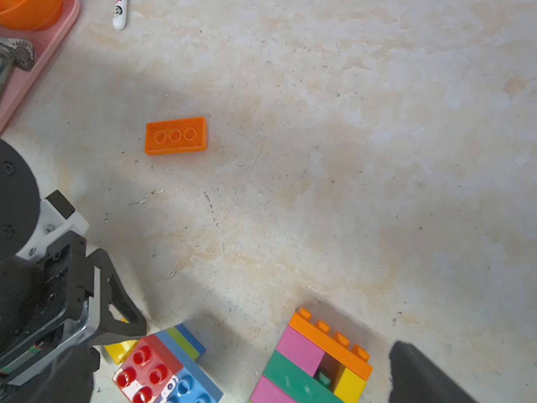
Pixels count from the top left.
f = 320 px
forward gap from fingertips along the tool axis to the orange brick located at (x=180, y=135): 23.9 cm
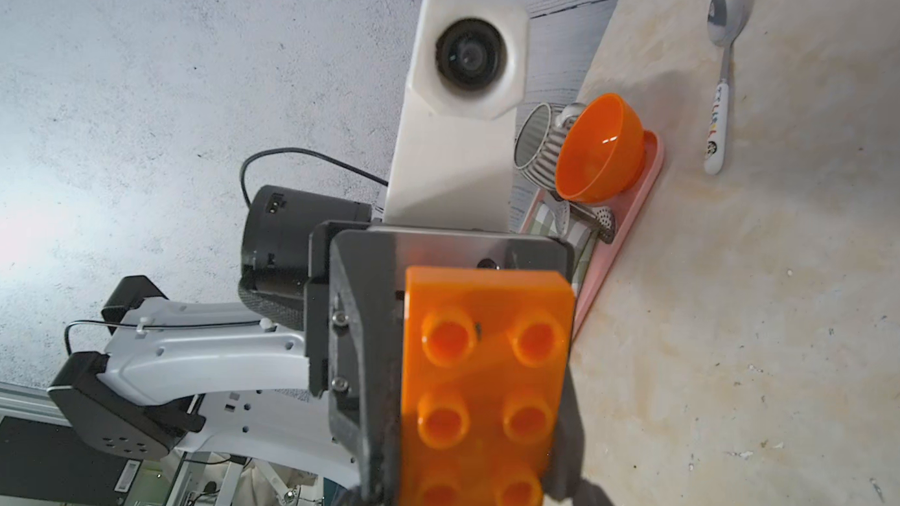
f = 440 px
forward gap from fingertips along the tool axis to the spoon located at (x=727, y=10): 37.7 cm
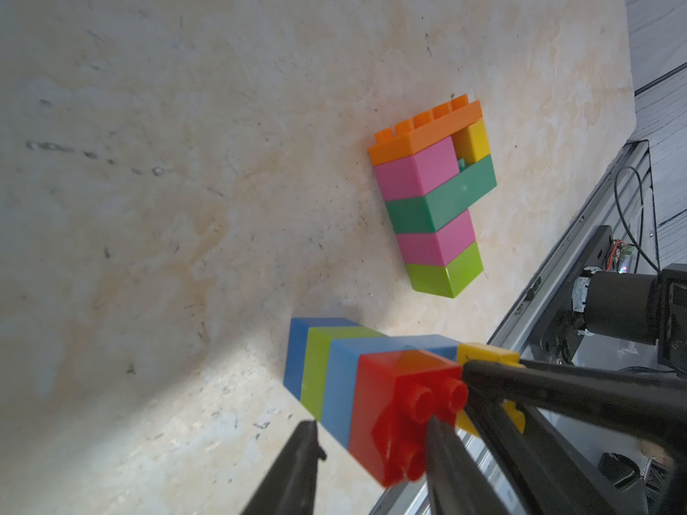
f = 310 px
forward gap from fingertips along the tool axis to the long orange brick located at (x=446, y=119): 10.2 cm
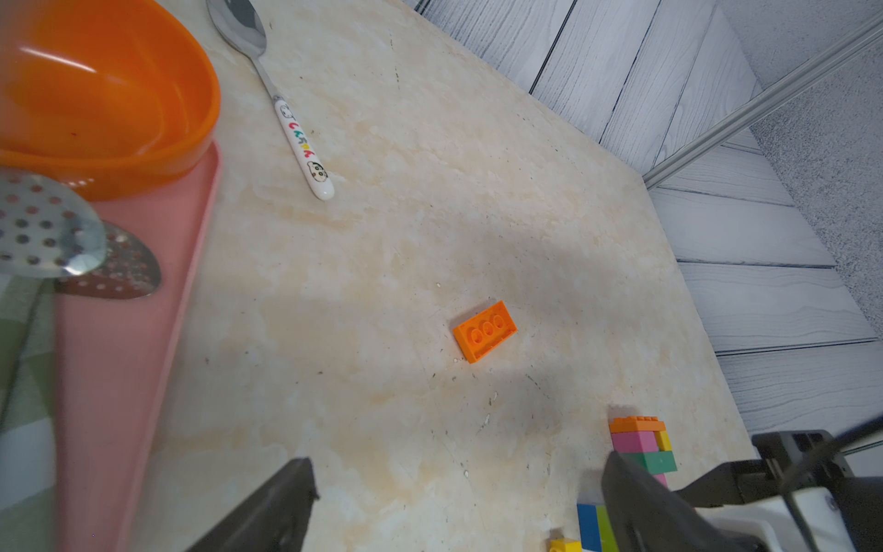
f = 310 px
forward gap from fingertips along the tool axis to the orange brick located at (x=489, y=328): 17.2 cm
